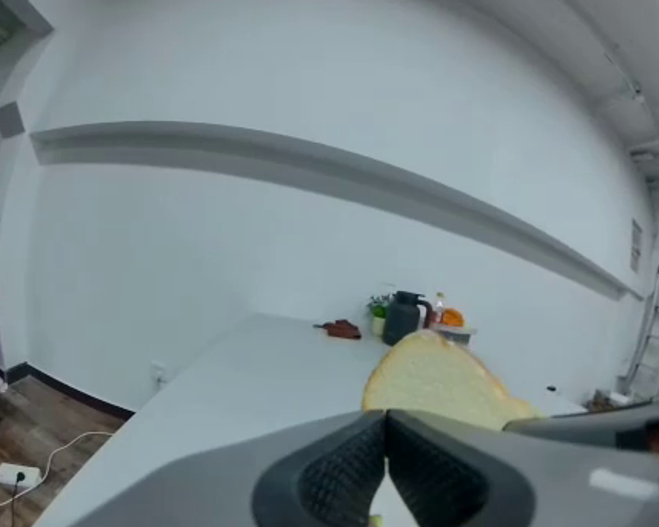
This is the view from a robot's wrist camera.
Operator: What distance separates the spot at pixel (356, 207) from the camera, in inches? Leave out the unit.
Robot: 40.8
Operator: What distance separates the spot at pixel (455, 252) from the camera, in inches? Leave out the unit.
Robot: 42.4
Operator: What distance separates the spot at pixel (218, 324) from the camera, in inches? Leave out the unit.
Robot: 37.7
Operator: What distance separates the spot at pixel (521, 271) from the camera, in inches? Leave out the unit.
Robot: 44.1
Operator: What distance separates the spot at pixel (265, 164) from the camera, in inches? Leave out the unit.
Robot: 39.6
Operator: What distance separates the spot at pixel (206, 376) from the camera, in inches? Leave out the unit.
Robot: 15.4
